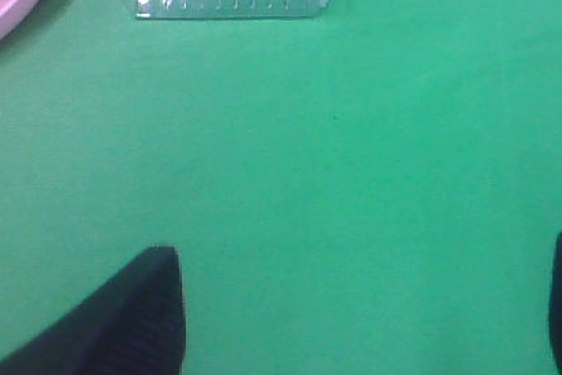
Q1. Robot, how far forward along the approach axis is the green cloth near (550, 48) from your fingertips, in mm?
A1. Approx. 305 mm.

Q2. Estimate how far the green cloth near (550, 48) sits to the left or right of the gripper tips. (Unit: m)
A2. 0.126 m right.

